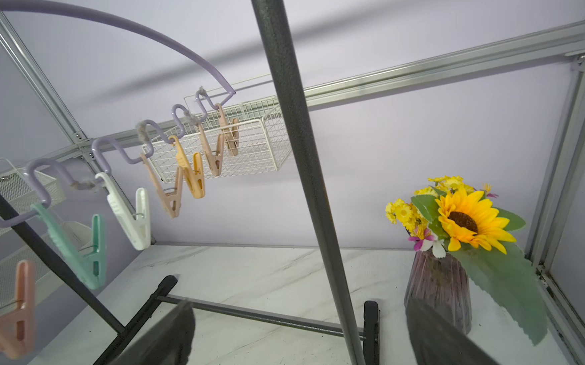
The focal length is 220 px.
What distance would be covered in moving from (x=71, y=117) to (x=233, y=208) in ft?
1.839

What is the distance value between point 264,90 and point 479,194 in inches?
15.98

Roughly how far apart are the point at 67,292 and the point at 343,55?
0.971m

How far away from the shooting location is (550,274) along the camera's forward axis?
42.4cm

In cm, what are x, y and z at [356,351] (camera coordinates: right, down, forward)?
(7.0, 17.1, 24.0)

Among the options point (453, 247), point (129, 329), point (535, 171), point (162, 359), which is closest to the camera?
point (162, 359)

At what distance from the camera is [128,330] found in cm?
55.1

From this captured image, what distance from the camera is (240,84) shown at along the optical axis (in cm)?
48.8

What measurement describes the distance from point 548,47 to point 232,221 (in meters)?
0.759

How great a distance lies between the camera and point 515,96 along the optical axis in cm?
36.1

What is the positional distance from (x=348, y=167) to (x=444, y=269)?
26.6 cm

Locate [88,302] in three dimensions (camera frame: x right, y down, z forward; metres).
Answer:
(-0.439, 0.243, 0.492)

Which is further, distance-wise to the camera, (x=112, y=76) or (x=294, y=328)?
(x=112, y=76)

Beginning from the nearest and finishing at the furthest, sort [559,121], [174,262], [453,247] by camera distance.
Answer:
[453,247]
[559,121]
[174,262]

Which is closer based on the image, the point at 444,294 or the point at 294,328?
the point at 444,294

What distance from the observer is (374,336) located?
0.391m

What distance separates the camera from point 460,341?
67 millimetres

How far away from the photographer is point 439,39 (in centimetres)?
35.4

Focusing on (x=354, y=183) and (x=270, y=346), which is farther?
(x=354, y=183)

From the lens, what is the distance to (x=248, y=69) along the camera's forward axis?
1.535 feet

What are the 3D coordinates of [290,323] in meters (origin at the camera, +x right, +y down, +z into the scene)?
(-0.003, 0.277, 0.471)

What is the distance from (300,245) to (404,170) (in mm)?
361

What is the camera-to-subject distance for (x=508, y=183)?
42.6 centimetres
